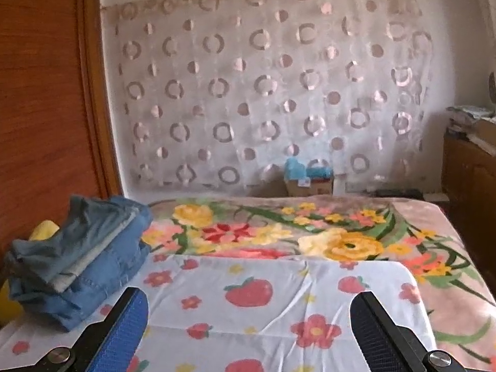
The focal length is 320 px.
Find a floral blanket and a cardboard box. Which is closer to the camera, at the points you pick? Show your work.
Floral blanket: at (349, 230), depth: about 125.3 cm
Cardboard box: at (321, 186), depth: about 198.0 cm
Comparison: 125.3 < 198.0
Closer to the camera: floral blanket
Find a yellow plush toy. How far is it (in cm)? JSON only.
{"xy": [5, 310], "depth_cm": 60.0}
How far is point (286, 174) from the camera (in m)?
2.15
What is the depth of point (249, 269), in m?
0.57
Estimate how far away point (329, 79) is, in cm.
192.6
